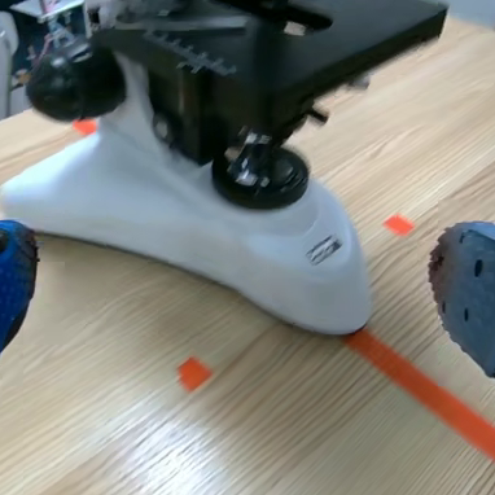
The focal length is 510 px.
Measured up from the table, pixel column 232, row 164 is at 0.091 meters.
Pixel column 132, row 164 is 0.068 meters above the table.
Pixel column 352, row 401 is 0.000 meters above the table.
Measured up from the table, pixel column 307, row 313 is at 0.026 meters.
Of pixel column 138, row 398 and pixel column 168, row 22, pixel column 138, row 398 is lower.
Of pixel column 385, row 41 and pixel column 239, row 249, pixel column 239, row 249 is lower.
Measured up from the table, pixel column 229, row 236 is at 0.060 meters.
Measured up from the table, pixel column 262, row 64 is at 0.184 meters.
